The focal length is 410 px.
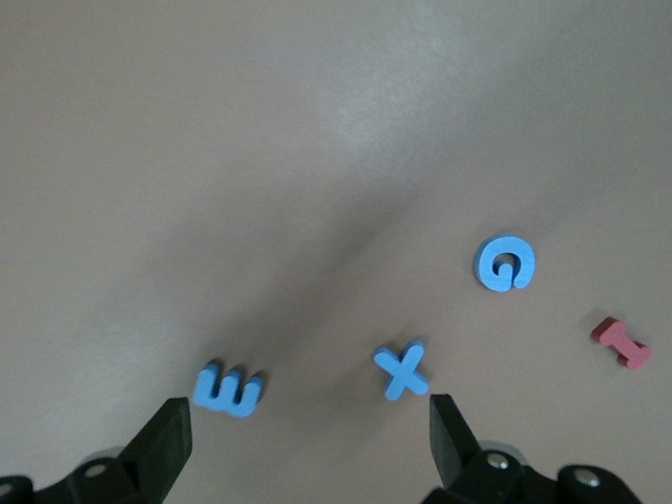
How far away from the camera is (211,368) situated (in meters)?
0.24

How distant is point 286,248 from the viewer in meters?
0.23

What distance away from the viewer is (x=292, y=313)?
239mm

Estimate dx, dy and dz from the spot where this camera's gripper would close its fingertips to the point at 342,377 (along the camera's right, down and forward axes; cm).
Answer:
(1.4, 1.5, 8.3)

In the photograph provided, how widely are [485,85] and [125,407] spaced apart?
283mm

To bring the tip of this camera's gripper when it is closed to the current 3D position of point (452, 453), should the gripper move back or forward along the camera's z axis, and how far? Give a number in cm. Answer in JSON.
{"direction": "back", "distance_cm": 4.5}

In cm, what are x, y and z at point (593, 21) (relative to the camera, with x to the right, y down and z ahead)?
(13.3, -12.1, 20.9)

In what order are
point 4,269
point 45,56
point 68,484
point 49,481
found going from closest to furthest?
point 68,484 → point 45,56 → point 4,269 → point 49,481

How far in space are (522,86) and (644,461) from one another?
0.25 meters

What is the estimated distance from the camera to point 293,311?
239 millimetres

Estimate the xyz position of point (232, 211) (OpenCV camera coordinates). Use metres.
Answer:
(-0.059, -0.024, 0.228)

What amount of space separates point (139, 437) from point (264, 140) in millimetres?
155

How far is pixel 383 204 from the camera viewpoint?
0.23 metres

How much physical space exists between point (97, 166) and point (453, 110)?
0.647 feet

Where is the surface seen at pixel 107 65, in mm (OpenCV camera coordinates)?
(-122, -100, 213)

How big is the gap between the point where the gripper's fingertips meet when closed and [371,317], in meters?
0.09

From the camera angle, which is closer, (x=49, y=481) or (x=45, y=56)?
(x=45, y=56)

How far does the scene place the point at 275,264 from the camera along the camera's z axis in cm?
23.3

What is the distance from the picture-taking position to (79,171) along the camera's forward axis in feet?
0.73

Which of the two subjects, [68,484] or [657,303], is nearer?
[68,484]

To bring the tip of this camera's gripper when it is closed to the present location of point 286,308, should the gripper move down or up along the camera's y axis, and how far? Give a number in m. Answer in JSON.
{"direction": "up", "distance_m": 0.028}

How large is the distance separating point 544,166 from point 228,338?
0.675 feet

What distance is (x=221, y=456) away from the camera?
257mm

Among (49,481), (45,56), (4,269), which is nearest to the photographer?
(45,56)

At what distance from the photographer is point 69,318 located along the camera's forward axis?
23.9 cm

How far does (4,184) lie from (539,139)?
0.30 m

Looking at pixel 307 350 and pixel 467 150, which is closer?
pixel 467 150
